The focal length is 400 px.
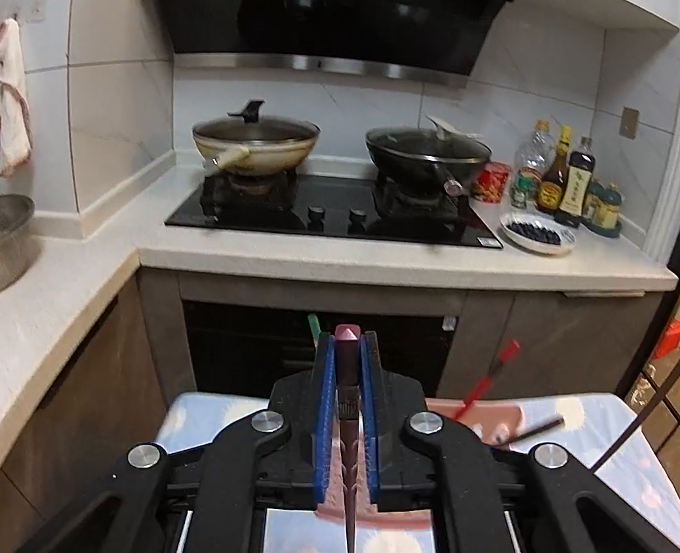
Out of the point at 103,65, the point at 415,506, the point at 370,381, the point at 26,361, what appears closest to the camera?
the point at 415,506

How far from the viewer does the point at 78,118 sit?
0.632 m

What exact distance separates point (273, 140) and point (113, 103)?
0.395 m

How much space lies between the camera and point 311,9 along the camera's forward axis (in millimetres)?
880

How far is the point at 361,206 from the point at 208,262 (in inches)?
17.04

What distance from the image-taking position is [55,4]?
0.482 meters

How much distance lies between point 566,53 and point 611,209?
0.560 m

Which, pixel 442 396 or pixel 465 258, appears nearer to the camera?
pixel 465 258

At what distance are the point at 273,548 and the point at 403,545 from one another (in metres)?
0.132

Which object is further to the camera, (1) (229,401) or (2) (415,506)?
(1) (229,401)

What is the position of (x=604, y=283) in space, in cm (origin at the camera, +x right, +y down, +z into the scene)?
(61.5, 2.9, 79.5)

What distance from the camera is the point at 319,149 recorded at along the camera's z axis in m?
1.220

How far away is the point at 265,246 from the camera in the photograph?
2.559 ft

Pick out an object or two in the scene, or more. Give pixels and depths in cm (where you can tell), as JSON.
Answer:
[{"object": "kitchen counter", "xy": [399, 262], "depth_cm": 76.8}, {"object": "red chopstick", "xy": [488, 380], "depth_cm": 34.3}, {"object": "dark brown chopstick", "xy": [348, 443]}]

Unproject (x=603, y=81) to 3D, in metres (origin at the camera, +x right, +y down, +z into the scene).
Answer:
(0.928, -0.659, 1.069)

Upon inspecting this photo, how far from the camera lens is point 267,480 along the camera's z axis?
2.77 inches

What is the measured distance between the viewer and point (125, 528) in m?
0.048

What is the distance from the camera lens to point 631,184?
988 millimetres
